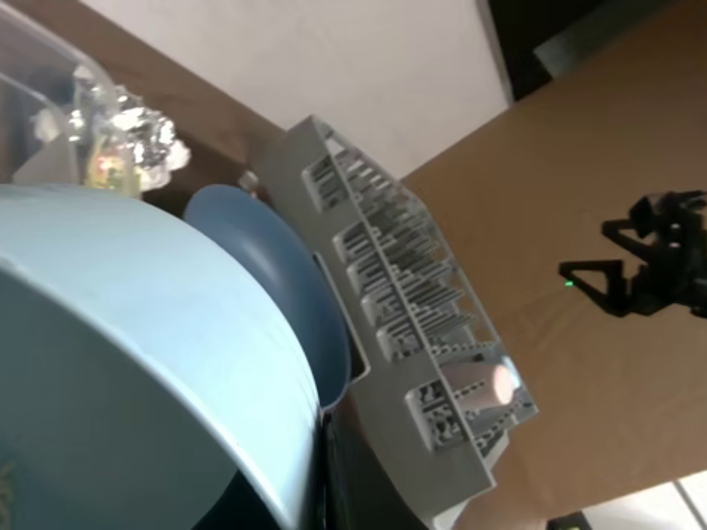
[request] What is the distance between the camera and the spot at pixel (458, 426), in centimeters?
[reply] 47.2 cm
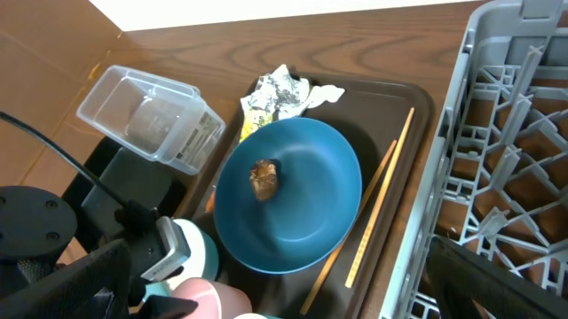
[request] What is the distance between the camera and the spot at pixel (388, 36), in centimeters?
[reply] 45.2 cm
